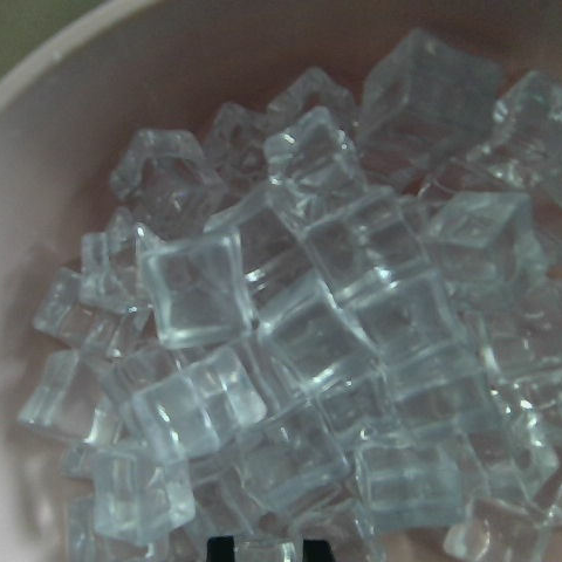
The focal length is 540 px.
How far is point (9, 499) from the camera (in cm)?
14.9
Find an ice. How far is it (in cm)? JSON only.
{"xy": [193, 281], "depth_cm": 13.3}
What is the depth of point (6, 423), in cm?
15.1
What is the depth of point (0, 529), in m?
0.14
